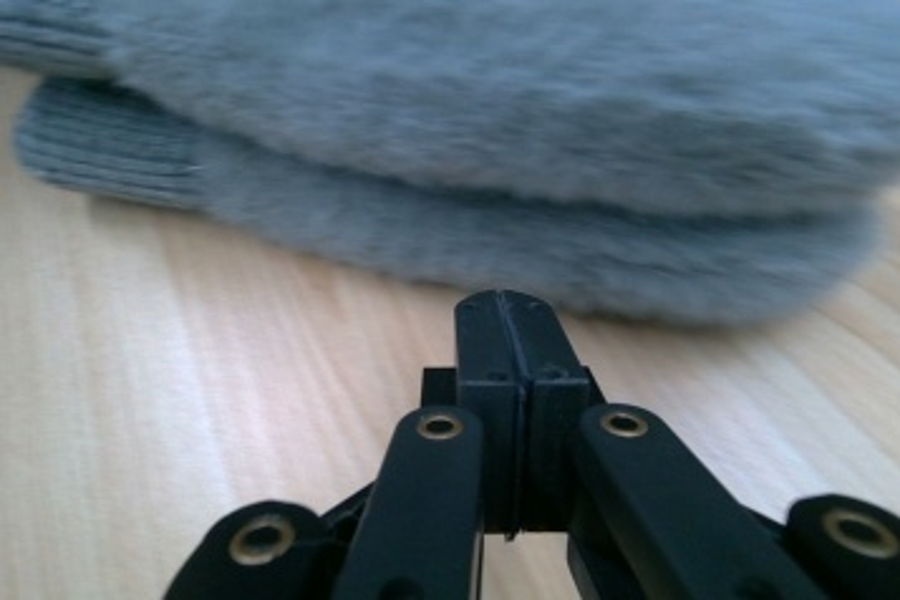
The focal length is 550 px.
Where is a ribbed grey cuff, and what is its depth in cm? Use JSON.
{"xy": [102, 144], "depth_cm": 15.1}
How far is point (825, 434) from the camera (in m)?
0.123
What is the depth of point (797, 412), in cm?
12.6
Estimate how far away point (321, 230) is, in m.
0.147
